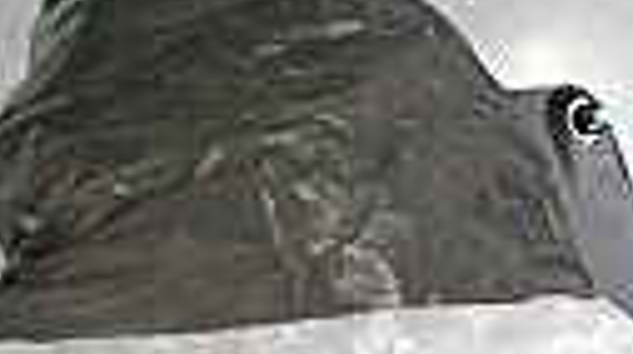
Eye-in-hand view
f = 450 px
trash bag (x, y) = (276, 186)
point (590, 206) ↔ point (610, 261) distance = 6.5 centimetres
